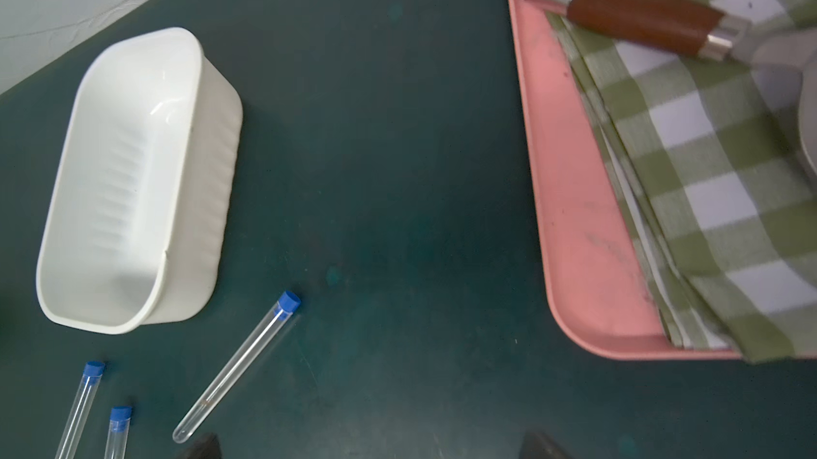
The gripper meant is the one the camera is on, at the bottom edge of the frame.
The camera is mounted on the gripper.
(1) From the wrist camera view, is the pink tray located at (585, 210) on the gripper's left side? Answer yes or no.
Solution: no
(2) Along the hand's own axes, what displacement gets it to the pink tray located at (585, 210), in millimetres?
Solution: right: 134 mm; up: 27 mm; forward: 134 mm
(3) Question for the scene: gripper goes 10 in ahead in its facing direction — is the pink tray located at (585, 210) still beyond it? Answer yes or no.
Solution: no
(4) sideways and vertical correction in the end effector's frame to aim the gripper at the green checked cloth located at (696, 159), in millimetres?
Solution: right: 185 mm; up: 56 mm
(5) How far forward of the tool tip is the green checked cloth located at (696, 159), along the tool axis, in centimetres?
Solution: ~12.9 cm
